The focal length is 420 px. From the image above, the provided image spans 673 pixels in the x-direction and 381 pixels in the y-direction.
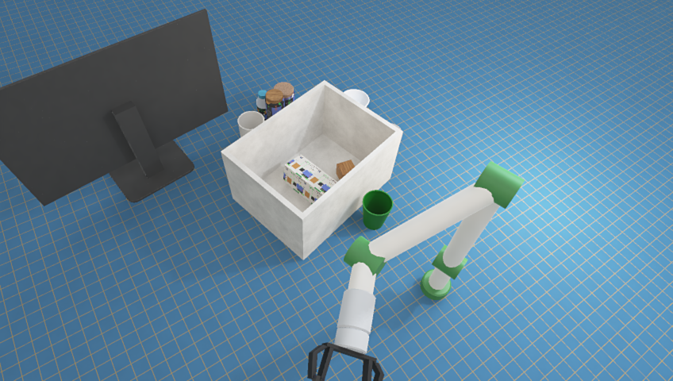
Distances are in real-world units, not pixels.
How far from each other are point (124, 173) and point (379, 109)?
34.75 inches

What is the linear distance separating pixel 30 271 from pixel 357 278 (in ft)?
3.032

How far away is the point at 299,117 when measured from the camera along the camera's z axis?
1.272 meters

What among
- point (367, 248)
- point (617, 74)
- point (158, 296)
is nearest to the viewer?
point (367, 248)

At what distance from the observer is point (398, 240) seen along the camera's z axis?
75.5cm

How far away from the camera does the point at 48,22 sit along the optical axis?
1723 millimetres

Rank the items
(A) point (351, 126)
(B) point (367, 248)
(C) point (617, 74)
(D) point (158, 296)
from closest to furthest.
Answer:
(B) point (367, 248)
(D) point (158, 296)
(A) point (351, 126)
(C) point (617, 74)

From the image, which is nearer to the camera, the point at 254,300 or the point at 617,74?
the point at 254,300

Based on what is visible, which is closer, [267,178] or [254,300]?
[254,300]

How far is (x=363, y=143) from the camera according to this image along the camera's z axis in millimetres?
1320

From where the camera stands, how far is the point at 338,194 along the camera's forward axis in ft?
3.553

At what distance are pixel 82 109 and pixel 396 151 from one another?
0.831 meters

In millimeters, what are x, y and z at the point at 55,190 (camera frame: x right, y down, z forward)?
(-754, -1, 1129)

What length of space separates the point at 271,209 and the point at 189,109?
16.99 inches

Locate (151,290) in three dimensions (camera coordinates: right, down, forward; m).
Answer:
(-0.486, 0.263, 1.101)

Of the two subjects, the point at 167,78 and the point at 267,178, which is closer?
the point at 167,78

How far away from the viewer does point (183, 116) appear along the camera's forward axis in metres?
1.264

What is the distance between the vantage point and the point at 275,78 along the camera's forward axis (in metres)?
1.602

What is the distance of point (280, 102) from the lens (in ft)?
4.402

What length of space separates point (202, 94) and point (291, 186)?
0.384 metres

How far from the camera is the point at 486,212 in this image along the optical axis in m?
0.767

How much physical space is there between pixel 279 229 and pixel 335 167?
0.318m

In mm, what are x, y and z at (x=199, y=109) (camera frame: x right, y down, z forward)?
(-421, -247, 1291)
